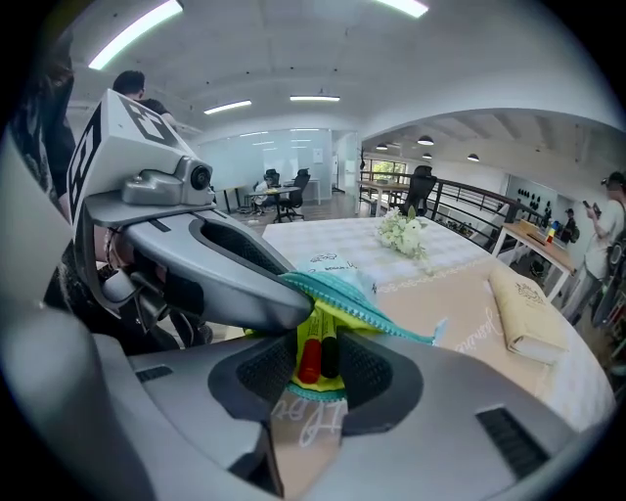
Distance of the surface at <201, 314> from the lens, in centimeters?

5.7 cm.

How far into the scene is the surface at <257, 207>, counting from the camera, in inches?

159.9 in.

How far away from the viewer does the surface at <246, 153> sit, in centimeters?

394.6 cm.

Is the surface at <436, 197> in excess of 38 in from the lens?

Yes.

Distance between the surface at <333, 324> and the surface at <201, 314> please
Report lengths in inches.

3.2 in.

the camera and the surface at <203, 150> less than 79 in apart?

No.

